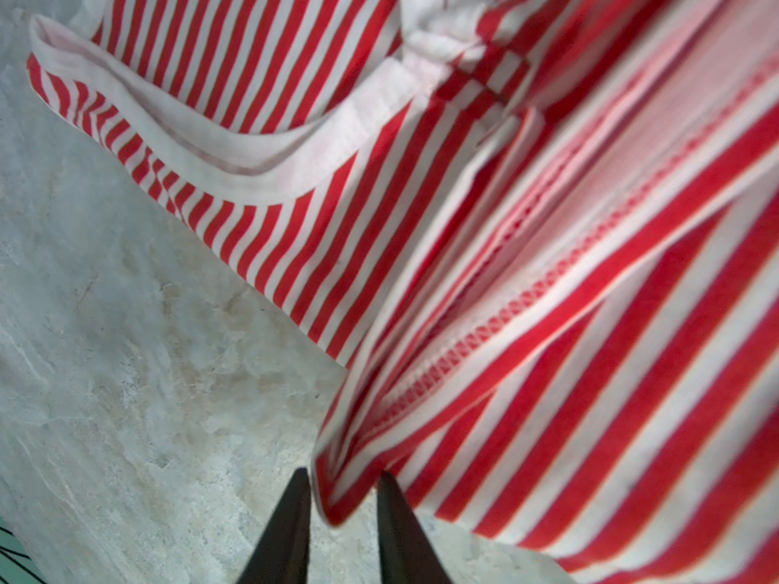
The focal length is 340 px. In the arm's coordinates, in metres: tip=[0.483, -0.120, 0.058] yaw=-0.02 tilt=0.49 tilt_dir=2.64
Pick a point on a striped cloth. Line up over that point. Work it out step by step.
Striped cloth: at (575, 410)
Where the gripper would land: (339, 485)
Gap right in the picture ≈ 0.056 m
Gap up in the picture ≈ 0.024 m
Picture right, in the arm's axes = (cos(yaw), sin(yaw)) = (cos(-0.02), sin(-0.02)) = (1.000, -0.020)
Picture up, in the arm's axes = (-sin(yaw), cos(yaw)) = (0.020, 1.000)
Move = gap right × picture right + gap up × picture up = 0.056 × (1.000, -0.020) + 0.024 × (0.020, 1.000) = (0.056, 0.023) m
Goal = tip + move = (0.483, -0.120) + (0.056, 0.023) = (0.539, -0.097) m
Distance to move = √(0.056² + 0.023²) = 0.061 m
Lined up to begin with (within 0.02 m)? 0.061 ≥ 0.02, so no
